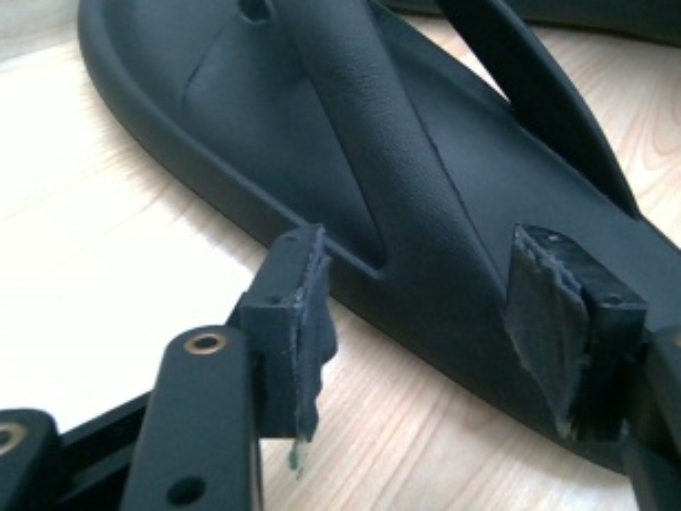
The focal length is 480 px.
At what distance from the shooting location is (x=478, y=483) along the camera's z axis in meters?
0.145

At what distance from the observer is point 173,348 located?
0.237 feet

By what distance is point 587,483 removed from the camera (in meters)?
0.151

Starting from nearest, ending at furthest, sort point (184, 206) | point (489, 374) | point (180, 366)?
point (180, 366), point (489, 374), point (184, 206)

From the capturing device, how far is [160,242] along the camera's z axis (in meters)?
0.160

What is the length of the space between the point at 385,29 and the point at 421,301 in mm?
113

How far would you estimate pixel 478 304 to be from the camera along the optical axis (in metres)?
0.131

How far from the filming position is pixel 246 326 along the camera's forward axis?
0.075 metres

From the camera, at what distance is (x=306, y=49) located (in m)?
0.139

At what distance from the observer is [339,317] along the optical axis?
161 mm

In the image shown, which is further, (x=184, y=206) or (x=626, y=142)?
(x=626, y=142)

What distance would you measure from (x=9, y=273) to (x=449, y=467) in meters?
0.145

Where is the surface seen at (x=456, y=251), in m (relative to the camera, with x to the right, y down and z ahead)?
(0.032, -0.001, 0.129)

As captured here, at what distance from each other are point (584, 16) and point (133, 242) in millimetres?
248

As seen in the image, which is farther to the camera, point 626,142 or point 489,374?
point 626,142

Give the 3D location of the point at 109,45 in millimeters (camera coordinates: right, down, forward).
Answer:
(-79, -72, 169)

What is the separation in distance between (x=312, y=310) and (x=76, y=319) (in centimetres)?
9.5

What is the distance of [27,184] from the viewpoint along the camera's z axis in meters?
0.161

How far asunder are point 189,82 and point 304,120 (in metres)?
0.043

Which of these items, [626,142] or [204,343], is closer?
[204,343]

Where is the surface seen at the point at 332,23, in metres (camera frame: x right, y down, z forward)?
(-0.002, -0.065, 0.135)

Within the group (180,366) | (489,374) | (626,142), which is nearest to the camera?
(180,366)
